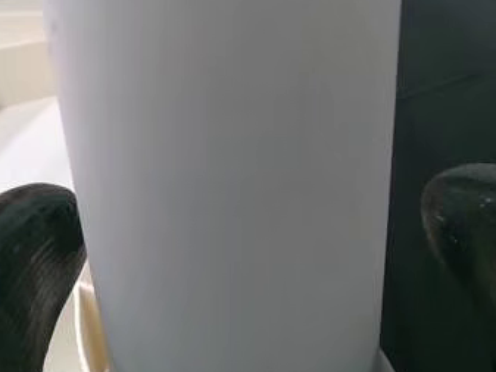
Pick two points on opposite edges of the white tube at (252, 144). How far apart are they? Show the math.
Actual size ≈ 3.8 cm
Opposite edges: (67, 146), (390, 144)
Apparent size = √((390 - 67)² + (146 - 144)²) = 323 px
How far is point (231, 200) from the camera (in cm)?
6.2
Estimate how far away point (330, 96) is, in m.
0.061
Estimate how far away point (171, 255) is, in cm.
6.5
